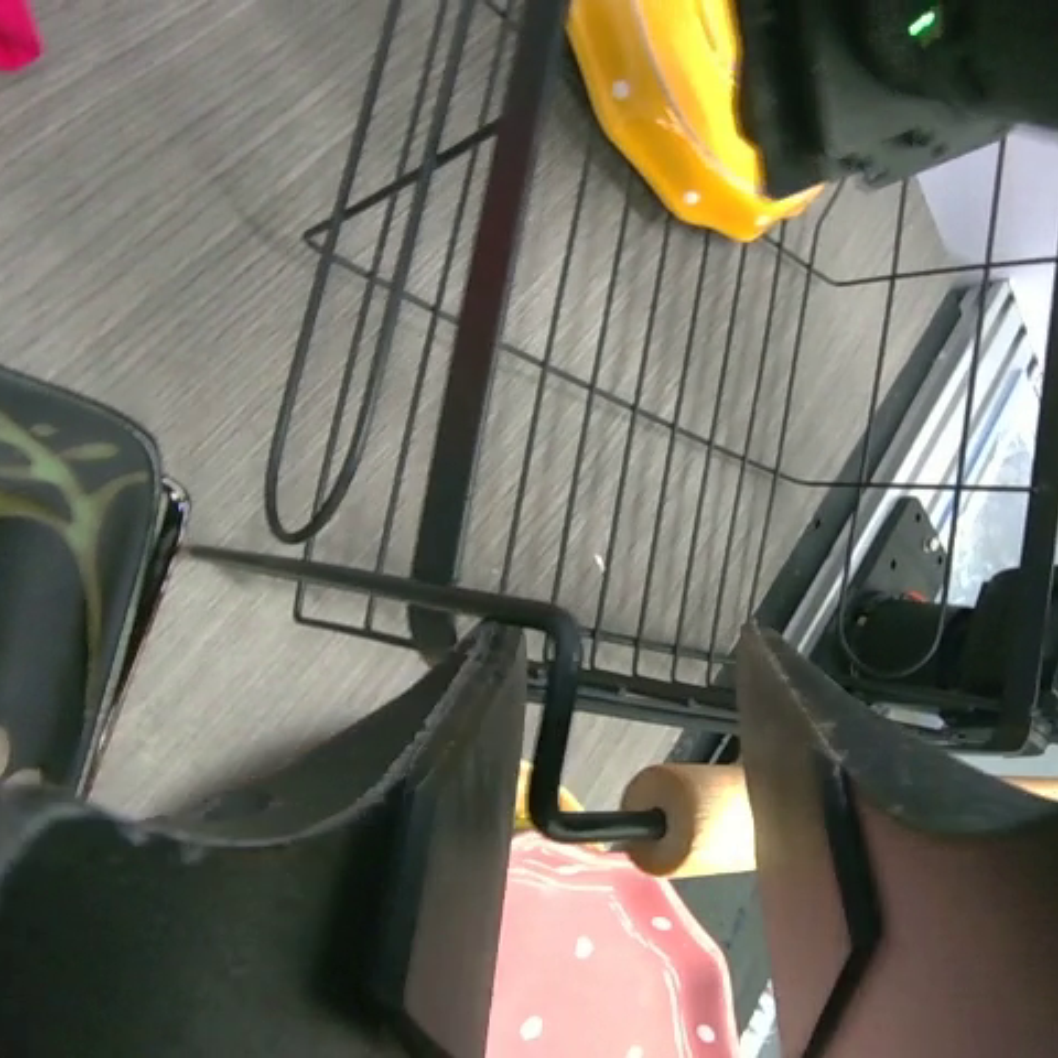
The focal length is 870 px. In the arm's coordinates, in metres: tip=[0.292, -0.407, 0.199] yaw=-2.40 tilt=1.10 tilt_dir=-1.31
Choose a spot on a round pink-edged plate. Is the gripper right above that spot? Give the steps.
Round pink-edged plate: pixel (611, 970)
Spot straight below the gripper: (263, 601)
Gap right in the image ≈ 0.103 m
Gap up in the image ≈ -0.134 m
Image right, in the arm's axes = (cos(yaw), sin(yaw)) = (cos(-2.40), sin(-2.40)) = (-0.737, -0.675)
Image up, in the arm's axes = (-sin(yaw), cos(yaw)) = (0.675, -0.737)
Move = gap right * image right + gap up * image up = 0.103 * (-0.737, -0.675) + (-0.134) * (0.675, -0.737) = (-0.166, 0.029) m
New position = tip + move = (0.292, -0.407) + (-0.166, 0.029) = (0.126, -0.378) m
Length of the move = sqrt((-0.166)^2 + 0.029^2) = 0.169 m
Lined up (within 0.02 m)? 0.169 >= 0.02, so no
